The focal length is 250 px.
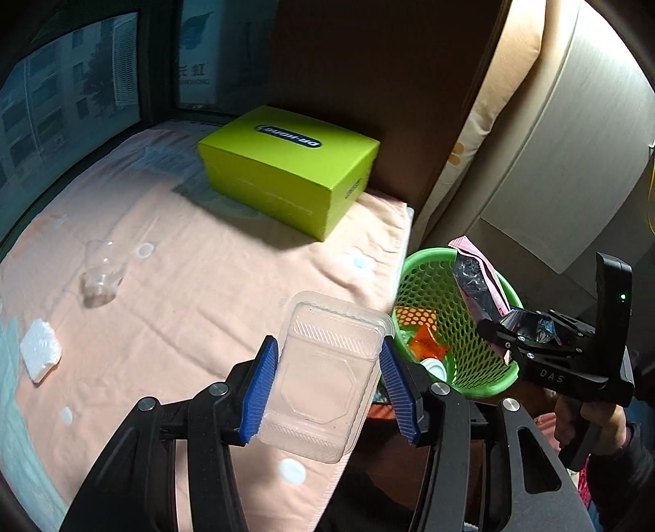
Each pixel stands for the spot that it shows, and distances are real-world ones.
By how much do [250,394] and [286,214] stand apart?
0.846ft

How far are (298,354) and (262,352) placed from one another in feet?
0.084

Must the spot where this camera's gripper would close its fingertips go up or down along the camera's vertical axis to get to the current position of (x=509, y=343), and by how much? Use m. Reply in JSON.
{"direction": "down", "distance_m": 0.020}

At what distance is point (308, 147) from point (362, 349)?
248mm

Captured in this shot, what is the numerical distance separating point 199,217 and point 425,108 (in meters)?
0.345

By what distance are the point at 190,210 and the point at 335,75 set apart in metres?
0.285

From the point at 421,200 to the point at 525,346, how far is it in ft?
1.011

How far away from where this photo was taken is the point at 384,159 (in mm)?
353

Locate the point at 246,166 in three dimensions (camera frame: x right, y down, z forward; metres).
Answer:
(-0.095, -0.133, 0.267)

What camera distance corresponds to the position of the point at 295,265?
0.927ft

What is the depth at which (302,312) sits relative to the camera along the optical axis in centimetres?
12.9

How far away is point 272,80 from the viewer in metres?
0.301

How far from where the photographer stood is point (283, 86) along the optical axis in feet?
1.006

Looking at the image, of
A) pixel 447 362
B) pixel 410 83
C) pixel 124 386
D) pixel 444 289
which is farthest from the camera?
pixel 447 362

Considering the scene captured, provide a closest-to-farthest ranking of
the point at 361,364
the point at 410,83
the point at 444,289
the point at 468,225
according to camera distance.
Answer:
the point at 361,364, the point at 410,83, the point at 444,289, the point at 468,225

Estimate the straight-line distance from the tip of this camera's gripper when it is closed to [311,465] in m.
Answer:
0.127

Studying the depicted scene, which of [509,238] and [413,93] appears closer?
[413,93]

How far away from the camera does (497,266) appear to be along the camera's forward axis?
655 millimetres

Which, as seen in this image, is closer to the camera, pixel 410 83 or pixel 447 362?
pixel 410 83

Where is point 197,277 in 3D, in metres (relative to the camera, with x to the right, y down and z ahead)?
(-0.143, -0.001, 0.253)

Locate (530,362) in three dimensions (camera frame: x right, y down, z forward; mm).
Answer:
(145, 60, 129)

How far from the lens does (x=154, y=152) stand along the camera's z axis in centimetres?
39.9

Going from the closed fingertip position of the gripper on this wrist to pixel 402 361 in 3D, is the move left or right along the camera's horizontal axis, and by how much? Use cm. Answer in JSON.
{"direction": "right", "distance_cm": 3.1}

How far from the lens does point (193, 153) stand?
404 mm

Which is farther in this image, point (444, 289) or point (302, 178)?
point (444, 289)

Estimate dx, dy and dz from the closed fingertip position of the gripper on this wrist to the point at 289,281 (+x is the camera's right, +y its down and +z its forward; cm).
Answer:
(-4.0, -3.2, 13.8)

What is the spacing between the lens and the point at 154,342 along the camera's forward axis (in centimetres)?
20.2
